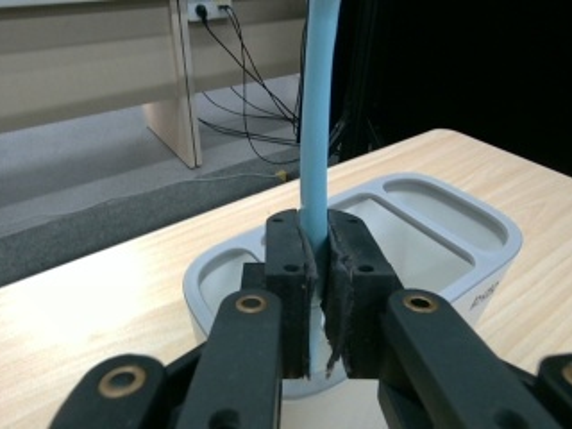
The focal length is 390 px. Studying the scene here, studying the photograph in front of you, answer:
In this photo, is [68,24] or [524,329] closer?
[524,329]

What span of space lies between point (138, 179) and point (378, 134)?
1.001 meters

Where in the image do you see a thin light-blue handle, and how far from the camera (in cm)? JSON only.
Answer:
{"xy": [315, 134], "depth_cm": 9.1}

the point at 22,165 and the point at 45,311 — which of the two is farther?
the point at 22,165

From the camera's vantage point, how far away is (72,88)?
128.5cm

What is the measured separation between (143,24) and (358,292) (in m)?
1.466

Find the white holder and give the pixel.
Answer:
(474, 236)

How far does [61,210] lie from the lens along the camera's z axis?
1457 millimetres

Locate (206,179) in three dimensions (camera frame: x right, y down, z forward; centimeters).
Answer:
(-33.8, -14.8, 164.6)

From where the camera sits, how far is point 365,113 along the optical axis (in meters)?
1.391

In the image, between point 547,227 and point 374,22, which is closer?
point 547,227

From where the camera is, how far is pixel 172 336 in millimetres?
259

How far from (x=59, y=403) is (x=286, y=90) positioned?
1.878m

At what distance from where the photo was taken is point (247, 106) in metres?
2.060

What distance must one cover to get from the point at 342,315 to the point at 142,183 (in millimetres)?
1663

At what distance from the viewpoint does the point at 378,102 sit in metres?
1.387

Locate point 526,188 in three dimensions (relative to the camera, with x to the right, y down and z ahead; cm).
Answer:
(26.1, -2.8, 42.2)

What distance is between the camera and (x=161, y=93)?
1468 millimetres

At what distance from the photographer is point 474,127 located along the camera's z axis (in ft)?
3.704
